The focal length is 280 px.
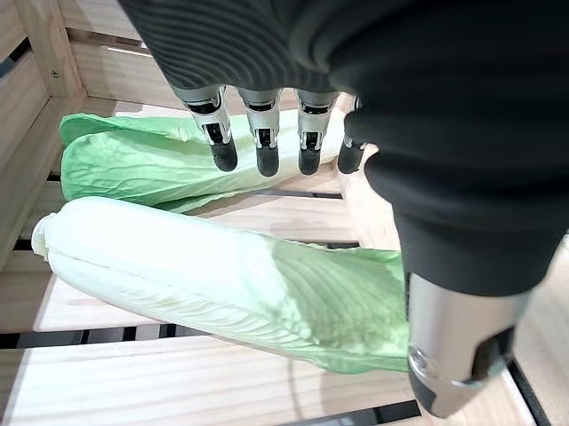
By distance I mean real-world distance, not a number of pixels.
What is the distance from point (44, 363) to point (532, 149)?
288 mm

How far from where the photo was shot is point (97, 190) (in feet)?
0.808

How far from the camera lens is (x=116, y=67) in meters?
0.356

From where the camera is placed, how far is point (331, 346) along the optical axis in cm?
20.5

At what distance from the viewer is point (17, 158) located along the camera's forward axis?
0.790ft

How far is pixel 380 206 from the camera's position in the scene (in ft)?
1.077

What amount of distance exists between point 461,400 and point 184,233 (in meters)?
0.189

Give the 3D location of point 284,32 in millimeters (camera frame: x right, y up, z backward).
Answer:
(-1, 43, -60)

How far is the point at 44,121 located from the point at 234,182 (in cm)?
19.6

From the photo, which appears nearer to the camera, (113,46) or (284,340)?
(284,340)

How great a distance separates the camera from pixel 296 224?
341 millimetres

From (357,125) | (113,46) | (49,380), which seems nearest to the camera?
(357,125)

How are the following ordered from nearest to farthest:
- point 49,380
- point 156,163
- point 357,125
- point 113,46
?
point 357,125
point 49,380
point 156,163
point 113,46

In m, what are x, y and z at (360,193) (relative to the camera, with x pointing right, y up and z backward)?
(0.090, 0.048, -0.360)

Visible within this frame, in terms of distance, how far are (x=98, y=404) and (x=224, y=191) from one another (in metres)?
0.209

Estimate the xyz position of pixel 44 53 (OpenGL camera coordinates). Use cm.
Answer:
(-25.4, 18.4, -28.4)

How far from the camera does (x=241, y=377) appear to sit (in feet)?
0.747

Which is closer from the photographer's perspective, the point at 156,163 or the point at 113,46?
the point at 156,163

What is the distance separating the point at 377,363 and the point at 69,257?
0.791ft

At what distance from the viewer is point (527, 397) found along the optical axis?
0.183m

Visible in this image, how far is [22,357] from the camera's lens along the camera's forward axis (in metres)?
0.200

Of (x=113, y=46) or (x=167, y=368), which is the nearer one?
(x=167, y=368)

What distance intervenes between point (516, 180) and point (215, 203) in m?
0.303
